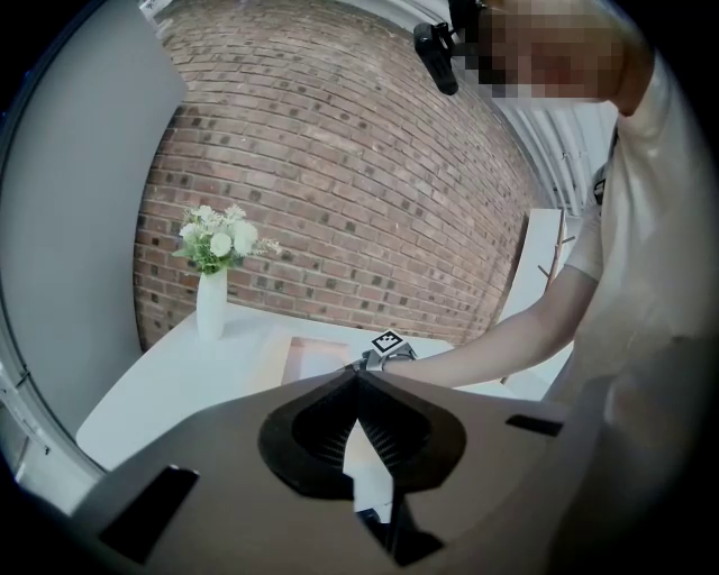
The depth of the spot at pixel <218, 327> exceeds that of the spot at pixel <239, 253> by 0.080 meters.
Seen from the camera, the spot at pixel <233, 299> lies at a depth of 0.567 meters.
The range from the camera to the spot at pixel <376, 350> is 0.319 meters.
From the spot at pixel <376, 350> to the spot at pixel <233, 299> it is 0.577 meters.
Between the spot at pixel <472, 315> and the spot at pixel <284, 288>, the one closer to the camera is the spot at pixel <284, 288>.
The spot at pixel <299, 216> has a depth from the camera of 0.564 meters.
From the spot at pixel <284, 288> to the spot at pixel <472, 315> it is 1.190 meters.
